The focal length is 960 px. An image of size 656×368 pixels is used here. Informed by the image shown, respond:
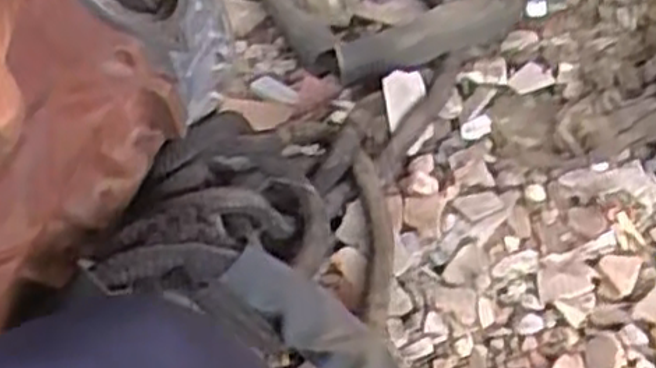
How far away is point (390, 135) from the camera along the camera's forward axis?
1064 millimetres

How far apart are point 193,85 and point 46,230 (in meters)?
0.195

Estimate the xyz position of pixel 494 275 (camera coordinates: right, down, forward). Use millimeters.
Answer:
(164, 90, 943)

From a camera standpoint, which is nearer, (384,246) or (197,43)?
(197,43)

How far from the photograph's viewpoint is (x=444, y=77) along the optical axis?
43.06 inches

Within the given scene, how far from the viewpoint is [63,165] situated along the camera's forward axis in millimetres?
804

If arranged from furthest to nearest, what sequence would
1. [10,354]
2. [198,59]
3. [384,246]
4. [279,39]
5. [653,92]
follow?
1. [279,39]
2. [653,92]
3. [384,246]
4. [198,59]
5. [10,354]

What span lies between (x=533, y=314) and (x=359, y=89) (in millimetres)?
370

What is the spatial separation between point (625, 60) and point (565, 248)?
29.6cm

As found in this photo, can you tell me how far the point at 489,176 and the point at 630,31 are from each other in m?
0.300

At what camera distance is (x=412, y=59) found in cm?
113.6

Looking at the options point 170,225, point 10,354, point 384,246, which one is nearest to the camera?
point 10,354

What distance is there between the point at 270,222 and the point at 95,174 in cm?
18.7

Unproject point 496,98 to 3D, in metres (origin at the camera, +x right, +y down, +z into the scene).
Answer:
(0.194, -0.099, 1.105)

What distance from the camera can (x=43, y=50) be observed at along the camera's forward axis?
74.8 cm

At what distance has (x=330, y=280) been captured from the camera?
0.941 m

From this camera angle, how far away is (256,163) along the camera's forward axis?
96.7 centimetres

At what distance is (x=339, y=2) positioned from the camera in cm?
124.8

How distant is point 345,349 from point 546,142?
392 millimetres

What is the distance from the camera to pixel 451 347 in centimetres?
88.9

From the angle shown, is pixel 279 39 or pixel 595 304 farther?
pixel 279 39

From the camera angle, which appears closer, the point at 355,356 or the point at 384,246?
the point at 355,356

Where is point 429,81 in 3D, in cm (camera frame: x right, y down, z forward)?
(11.4, -11.6, 108.2)
